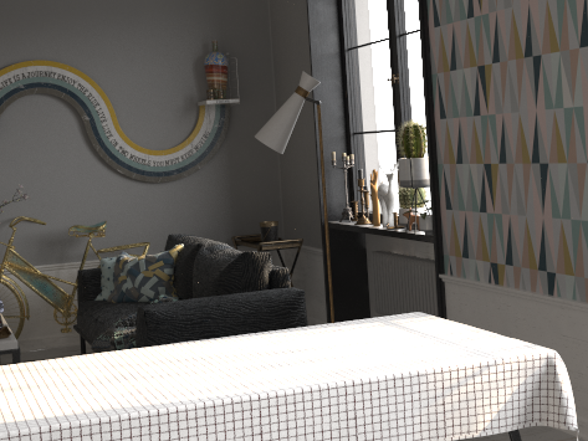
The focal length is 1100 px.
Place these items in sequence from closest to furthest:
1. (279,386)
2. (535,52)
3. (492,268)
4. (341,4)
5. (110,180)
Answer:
(279,386) < (535,52) < (492,268) < (341,4) < (110,180)

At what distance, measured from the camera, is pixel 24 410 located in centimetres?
260

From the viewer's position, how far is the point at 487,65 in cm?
532

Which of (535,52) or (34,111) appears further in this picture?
(34,111)

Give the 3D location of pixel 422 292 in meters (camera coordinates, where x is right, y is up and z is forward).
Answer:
(0.78, -0.44, 6.73)

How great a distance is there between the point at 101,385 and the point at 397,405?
740 millimetres

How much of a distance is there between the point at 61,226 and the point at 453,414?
572cm

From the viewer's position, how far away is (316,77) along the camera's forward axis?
759 cm

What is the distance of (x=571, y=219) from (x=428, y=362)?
2.17m

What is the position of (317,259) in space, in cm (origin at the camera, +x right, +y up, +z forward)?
(17, -27, 790)

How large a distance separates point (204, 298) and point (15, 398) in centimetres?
298

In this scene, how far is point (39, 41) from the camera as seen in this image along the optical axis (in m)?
7.94

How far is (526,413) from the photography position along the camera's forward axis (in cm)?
282

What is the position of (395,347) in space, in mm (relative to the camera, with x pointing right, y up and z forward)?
(279, -344, 3032)

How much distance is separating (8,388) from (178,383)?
17.7 inches

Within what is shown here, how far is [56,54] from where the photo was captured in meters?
7.98

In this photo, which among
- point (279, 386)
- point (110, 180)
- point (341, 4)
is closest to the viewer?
point (279, 386)

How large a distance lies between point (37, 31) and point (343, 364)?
18.8 feet

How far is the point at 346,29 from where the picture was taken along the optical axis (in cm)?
758

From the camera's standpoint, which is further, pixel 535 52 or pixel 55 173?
pixel 55 173

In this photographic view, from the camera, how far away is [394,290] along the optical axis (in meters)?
7.10

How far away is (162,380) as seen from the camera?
2816 mm
